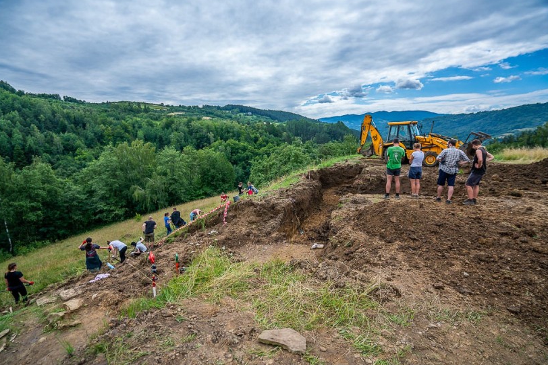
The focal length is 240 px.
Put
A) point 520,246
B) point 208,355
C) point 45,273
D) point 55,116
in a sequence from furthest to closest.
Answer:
point 55,116 > point 45,273 > point 520,246 > point 208,355

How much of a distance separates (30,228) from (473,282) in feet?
125

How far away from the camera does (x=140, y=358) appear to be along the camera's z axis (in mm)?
2585

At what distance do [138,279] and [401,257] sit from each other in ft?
15.6

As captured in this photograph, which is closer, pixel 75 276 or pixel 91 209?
pixel 75 276

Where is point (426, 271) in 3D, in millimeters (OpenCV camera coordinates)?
(2348, 1383, 3822)

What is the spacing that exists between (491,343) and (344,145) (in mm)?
55722

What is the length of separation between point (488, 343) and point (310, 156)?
37.9 meters

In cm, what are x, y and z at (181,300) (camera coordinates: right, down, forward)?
(-136, 175, 357)

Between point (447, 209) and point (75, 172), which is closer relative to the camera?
point (447, 209)

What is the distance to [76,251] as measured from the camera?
16.0 m

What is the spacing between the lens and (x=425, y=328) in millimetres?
2798

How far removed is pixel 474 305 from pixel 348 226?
8.95 feet

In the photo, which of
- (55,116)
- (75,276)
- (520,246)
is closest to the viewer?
(520,246)

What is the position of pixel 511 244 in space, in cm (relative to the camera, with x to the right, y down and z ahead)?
(388, 101, 407)

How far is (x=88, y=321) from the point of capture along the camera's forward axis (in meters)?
3.60

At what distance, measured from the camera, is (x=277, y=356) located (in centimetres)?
249

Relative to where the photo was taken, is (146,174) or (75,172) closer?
(146,174)

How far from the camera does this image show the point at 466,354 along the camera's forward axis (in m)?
2.46

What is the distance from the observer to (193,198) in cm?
4110

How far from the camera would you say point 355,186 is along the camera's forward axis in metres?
10.6

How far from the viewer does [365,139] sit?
624 inches

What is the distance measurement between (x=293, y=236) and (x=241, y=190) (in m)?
9.11
